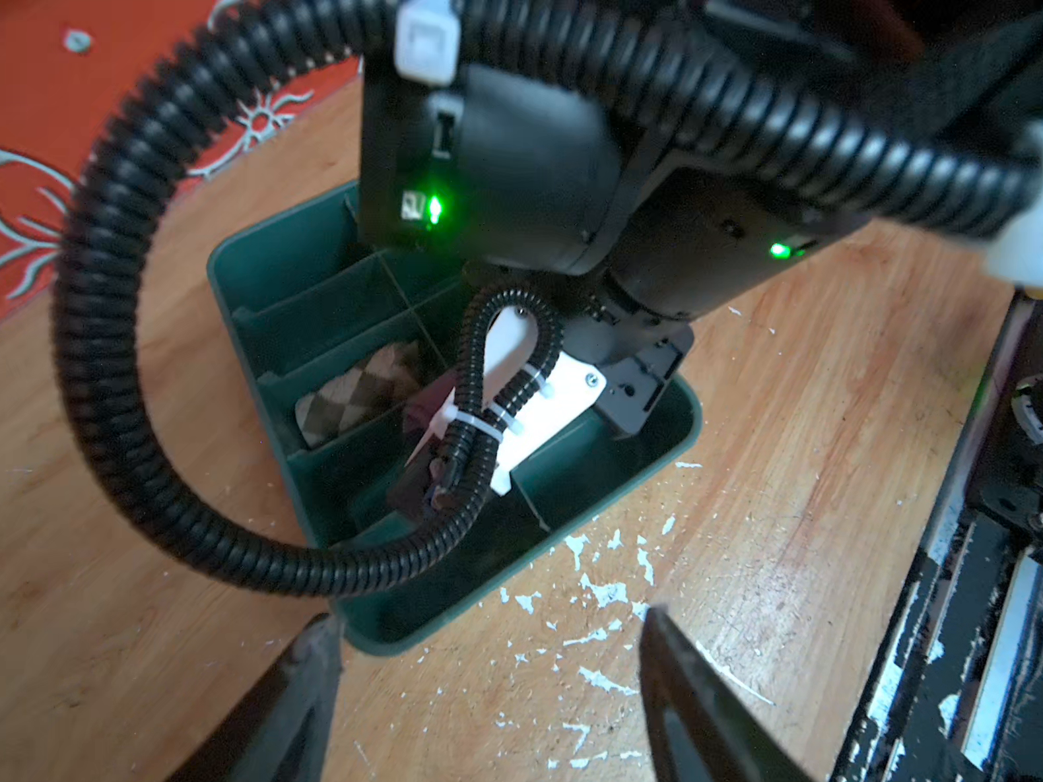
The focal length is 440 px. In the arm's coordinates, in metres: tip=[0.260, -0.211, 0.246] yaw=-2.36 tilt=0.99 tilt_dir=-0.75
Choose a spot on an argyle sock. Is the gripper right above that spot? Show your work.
Argyle sock: at (357, 400)
Going straight down, the gripper lands at: (497, 649)
Offset right in the picture ≈ -0.090 m
Offset up in the picture ≈ 0.138 m
Picture right, in the arm's axes = (cos(yaw), sin(yaw)) = (cos(-2.36), sin(-2.36)) = (-0.710, -0.704)
Picture up, in the arm's axes = (-sin(yaw), cos(yaw)) = (0.704, -0.710)
Move = offset right × picture right + offset up × picture up = -0.090 × (-0.710, -0.704) + 0.138 × (0.704, -0.710) = (0.161, -0.035) m
Target = tip + move = (0.260, -0.211) + (0.161, -0.035) = (0.421, -0.246) m
Length of the move = √(0.161² + (-0.035)²) = 0.165 m
Lined up (within 0.02 m)? 0.165 ≥ 0.02, so no
